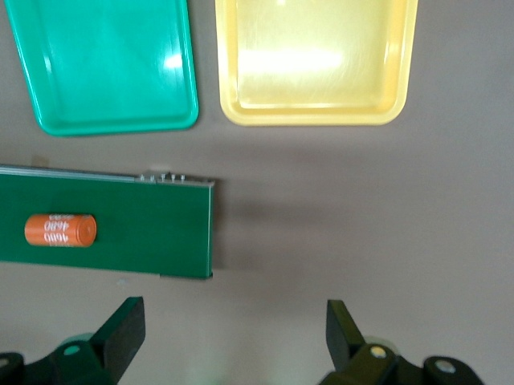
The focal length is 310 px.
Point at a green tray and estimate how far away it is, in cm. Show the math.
Location: (108, 63)
Opposite edges: (22, 68), (192, 61)
Size in the image = √((192 − 22)² + (68 − 61)²) = 170 px
Physical size ≈ 25.1 cm
Distance = focal length × physical size ÷ size in the image = 310 × 25.1 ÷ 170 = 45.8 cm
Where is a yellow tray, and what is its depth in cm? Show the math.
Location: (303, 62)
Opposite edges: (218, 62), (409, 62)
Size in the image = 409 − 218 = 191 px
Physical size ≈ 26.7 cm
Distance = focal length × physical size ÷ size in the image = 310 × 26.7 ÷ 191 = 43.3 cm
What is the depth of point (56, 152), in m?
0.51
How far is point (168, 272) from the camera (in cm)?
48.9
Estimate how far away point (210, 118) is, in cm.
48.3
